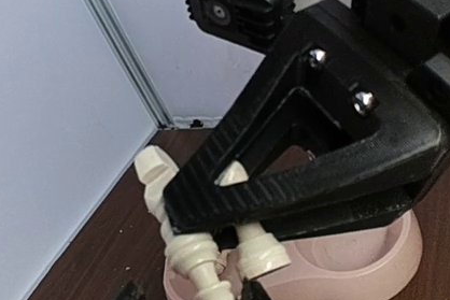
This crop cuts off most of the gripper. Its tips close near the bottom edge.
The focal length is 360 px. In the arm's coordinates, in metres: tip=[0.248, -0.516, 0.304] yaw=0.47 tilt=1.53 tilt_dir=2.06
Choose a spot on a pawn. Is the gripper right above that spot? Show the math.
Pawn: pixel (193, 254)
Going straight down, the gripper lands at: (193, 296)
Error right in the picture: about 0.004 m
Error up in the picture: about 0.009 m
Picture right, in the arm's axes = (cos(yaw), sin(yaw)) = (cos(0.47), sin(0.47)) = (0.892, 0.453)
Picture up, in the arm's axes = (-sin(yaw), cos(yaw)) = (-0.453, 0.892)
Move = error right * picture right + error up * picture up = 0.004 * (0.892, 0.453) + 0.009 * (-0.453, 0.892) = (-0.001, 0.010) m
Goal = tip + move = (0.248, -0.516) + (-0.001, 0.010) = (0.247, -0.506) m
Distance to move = sqrt((-0.001)^2 + 0.010^2) = 0.010 m
Lined up (within 0.02 m)? 0.010 < 0.02, so yes
